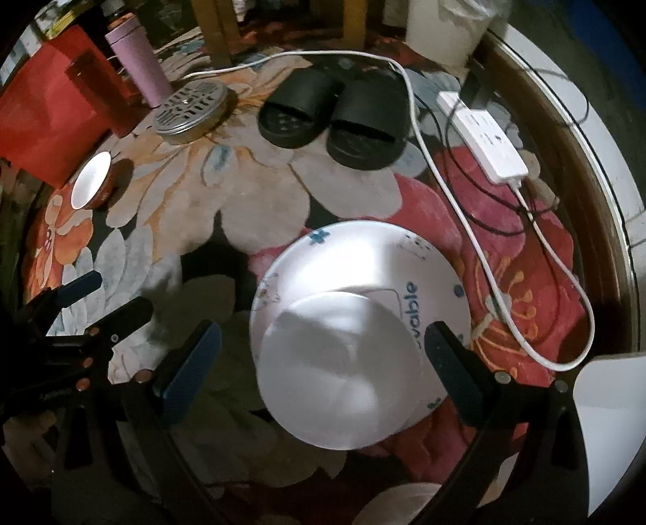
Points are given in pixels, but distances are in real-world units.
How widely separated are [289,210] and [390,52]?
445mm

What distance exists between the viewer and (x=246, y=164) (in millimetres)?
303

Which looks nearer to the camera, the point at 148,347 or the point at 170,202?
the point at 148,347

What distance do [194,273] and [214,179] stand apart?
12.8 centimetres

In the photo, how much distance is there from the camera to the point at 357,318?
160 millimetres

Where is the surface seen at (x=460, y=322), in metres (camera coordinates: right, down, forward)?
(0.121, 0.055, 0.181)

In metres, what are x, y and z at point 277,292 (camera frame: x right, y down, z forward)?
(-0.036, 0.031, 0.212)

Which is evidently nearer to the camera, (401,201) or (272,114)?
(401,201)

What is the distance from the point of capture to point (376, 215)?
27.6 cm

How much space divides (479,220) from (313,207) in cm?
21.5

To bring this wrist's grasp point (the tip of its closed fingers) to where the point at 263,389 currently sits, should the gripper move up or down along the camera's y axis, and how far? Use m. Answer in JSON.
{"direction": "down", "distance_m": 0.054}

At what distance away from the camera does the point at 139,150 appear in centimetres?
33.0

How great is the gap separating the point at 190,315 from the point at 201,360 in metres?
0.191

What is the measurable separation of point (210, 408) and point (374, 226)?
0.257m

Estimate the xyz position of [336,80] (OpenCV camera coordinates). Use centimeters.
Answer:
(2.5, -24.2, 27.6)

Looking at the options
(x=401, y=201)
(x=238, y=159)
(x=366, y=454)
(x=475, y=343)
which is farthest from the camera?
(x=238, y=159)

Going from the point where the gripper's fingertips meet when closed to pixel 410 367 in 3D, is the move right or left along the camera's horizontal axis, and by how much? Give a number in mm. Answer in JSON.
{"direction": "right", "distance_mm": 57}

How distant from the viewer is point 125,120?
1.054 ft

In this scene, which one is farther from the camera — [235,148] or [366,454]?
[235,148]

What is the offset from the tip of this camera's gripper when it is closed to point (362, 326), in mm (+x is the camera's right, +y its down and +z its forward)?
(28, 10, 31)

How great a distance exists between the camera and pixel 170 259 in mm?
270

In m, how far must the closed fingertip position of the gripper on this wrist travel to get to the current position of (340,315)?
0.035

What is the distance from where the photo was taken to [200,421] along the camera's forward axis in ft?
0.699

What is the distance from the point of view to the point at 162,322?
0.813 ft

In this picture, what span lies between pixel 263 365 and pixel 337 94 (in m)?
0.330

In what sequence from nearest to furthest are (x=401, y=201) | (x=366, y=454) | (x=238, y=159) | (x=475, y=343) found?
(x=366, y=454)
(x=475, y=343)
(x=401, y=201)
(x=238, y=159)

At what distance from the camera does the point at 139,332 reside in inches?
9.63
